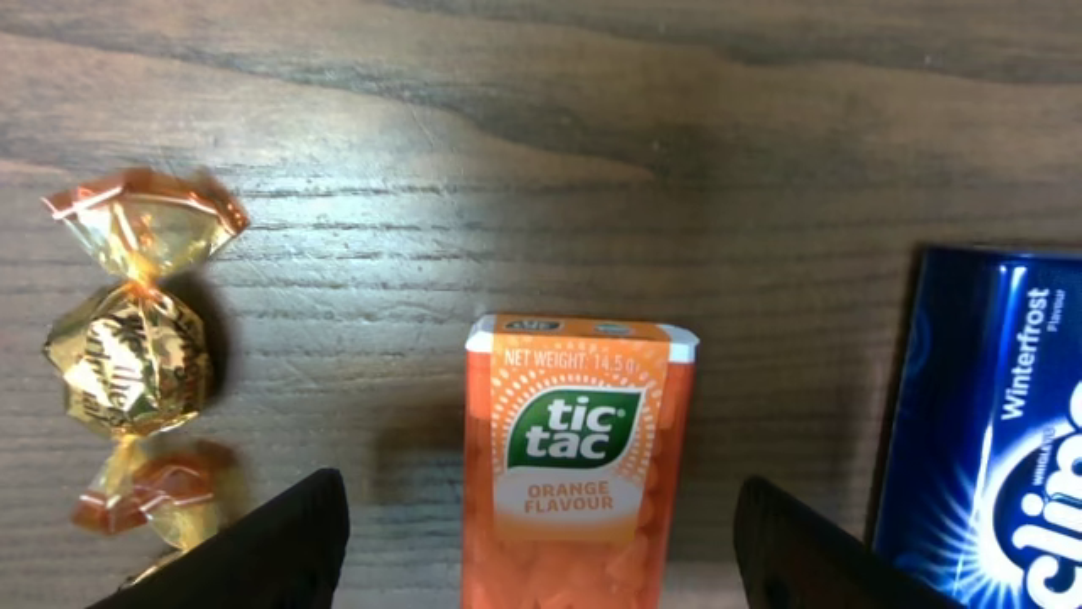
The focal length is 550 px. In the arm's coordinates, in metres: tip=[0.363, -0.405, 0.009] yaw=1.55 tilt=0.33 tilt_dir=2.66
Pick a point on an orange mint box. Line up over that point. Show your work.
Orange mint box: pixel (579, 457)
Where the gripper would land: (530, 508)
Error right in the image ≈ 0.008 m
Error up in the image ≈ 0.011 m
Image right, in the arm's axes = (cos(yaw), sin(yaw)) = (cos(1.55), sin(1.55)) = (0.021, 1.000)
Image up, in the arm's axes = (-sin(yaw), cos(yaw)) = (-1.000, 0.021)
Move = error right × image right + error up × image up = 0.008 × (0.021, 1.000) + 0.011 × (-1.000, 0.021) = (-0.011, 0.008) m
New position = tip + move = (0.363, -0.405) + (-0.011, 0.008) = (0.352, -0.397) m
Distance to move = √((-0.011)² + 0.008²) = 0.014 m
Already lined up (within 0.02 m)? 0.014 < 0.02, so yes
